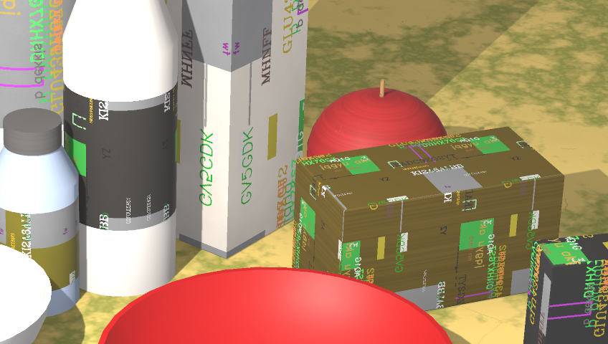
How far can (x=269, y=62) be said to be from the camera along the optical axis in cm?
118.1

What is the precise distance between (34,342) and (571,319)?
0.28 metres

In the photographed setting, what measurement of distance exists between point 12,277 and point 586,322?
0.29 meters

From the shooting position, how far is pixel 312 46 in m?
1.48

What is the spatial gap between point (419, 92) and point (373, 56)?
0.207ft

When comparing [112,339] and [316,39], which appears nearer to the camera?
[112,339]

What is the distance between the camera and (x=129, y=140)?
112.4 centimetres

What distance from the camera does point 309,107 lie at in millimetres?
1390

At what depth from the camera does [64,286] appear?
114.1 cm

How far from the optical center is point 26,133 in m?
1.10

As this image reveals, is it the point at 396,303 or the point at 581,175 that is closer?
the point at 396,303

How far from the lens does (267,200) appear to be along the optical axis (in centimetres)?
122.1

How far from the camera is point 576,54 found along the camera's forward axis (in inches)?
58.40

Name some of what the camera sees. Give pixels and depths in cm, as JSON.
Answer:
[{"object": "bottle", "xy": [41, 201], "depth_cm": 111.1}]

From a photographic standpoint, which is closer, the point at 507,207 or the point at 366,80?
the point at 507,207

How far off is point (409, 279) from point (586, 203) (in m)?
0.18

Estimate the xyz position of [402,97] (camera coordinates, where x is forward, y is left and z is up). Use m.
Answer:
(1.228, -0.056, 0.042)

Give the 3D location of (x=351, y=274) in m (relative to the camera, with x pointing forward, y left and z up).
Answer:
(1.132, -0.025, -0.054)
